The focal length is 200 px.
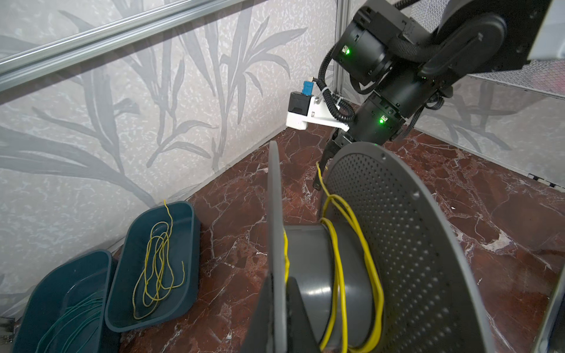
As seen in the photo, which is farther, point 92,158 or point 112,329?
point 92,158

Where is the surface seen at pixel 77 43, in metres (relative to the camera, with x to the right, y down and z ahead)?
(-0.329, -0.199, 0.319)

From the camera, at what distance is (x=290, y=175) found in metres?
0.60

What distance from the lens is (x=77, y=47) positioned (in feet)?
1.07

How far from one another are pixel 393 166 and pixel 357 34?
0.19 metres

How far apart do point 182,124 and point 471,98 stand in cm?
80.1

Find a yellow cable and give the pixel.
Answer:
[339, 275]

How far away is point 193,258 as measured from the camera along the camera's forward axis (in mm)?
429

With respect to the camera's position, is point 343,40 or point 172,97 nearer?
point 343,40

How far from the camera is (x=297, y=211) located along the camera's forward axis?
0.52 meters

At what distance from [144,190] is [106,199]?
82mm

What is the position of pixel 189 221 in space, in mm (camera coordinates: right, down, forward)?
(-249, 117, 535)

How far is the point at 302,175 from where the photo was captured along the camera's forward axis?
591 millimetres

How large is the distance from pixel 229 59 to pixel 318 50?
0.36 m

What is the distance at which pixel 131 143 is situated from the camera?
0.47m

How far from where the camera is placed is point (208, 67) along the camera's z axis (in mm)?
505

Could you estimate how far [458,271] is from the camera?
0.216 ft

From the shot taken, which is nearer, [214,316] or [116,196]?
[214,316]
